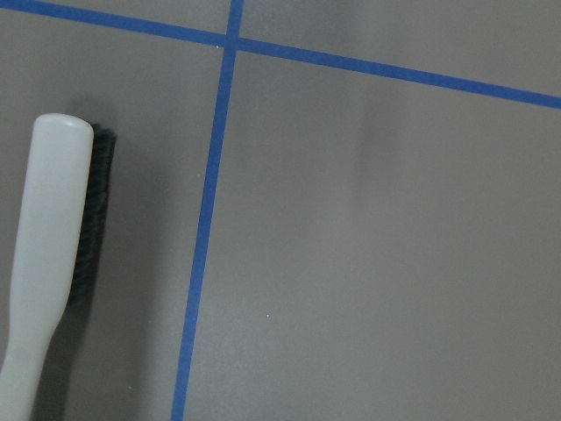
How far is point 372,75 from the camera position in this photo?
13.18 inches

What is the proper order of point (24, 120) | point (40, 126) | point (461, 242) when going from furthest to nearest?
point (461, 242)
point (24, 120)
point (40, 126)

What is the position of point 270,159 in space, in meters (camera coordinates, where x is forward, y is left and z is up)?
(0.331, 0.009, 0.041)

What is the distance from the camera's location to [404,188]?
1.123ft

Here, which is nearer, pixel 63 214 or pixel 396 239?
pixel 63 214

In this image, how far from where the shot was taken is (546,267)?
0.36 meters

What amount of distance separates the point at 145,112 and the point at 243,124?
0.08 m

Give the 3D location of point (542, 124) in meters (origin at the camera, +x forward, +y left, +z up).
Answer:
(0.351, -0.226, 0.073)

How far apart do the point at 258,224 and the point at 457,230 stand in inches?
6.73

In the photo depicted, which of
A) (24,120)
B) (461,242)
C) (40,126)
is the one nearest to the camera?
(40,126)

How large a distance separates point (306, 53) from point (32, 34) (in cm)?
21.1

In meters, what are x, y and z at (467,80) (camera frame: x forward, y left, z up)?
(0.342, -0.157, 0.109)

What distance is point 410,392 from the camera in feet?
1.16

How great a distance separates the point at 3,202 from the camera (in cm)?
31.3

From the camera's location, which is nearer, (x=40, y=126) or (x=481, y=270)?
(x=40, y=126)

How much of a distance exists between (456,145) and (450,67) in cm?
6.6

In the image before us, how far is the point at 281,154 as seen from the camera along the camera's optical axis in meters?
0.33

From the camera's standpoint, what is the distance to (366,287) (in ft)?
1.13

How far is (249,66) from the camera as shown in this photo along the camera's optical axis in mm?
325

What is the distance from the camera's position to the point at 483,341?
1.168ft

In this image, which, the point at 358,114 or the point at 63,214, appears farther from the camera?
the point at 358,114

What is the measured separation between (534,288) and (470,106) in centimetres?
17.1

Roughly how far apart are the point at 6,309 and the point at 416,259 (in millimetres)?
335
